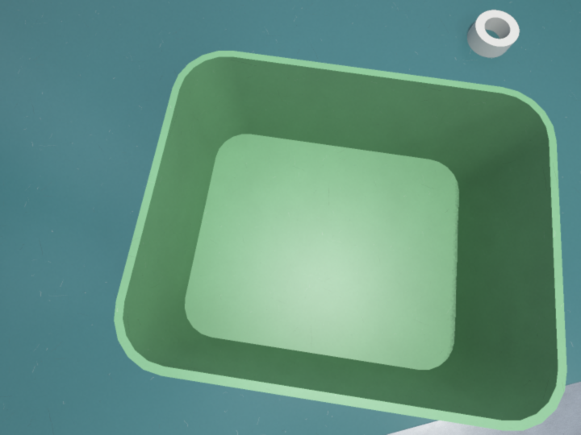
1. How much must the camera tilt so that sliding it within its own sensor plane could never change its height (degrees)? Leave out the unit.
13
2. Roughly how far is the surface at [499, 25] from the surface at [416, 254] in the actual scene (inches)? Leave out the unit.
12.5
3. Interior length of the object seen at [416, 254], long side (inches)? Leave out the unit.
10.9
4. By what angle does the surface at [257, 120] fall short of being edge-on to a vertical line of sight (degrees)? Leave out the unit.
0
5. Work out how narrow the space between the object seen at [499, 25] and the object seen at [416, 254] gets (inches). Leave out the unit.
6.3
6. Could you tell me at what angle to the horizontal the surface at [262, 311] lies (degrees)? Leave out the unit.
0
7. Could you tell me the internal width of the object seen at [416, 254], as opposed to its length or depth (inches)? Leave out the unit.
8.9
